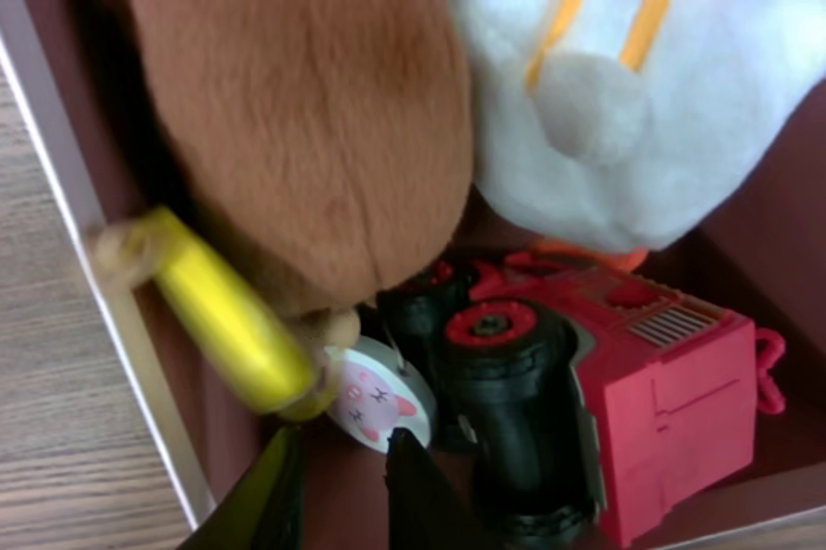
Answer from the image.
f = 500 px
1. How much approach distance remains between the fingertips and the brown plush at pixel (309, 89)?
23 mm.
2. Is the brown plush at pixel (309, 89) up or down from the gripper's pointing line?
Up.
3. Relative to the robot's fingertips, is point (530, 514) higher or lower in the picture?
Lower.
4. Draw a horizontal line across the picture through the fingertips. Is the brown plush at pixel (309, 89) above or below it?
Above.
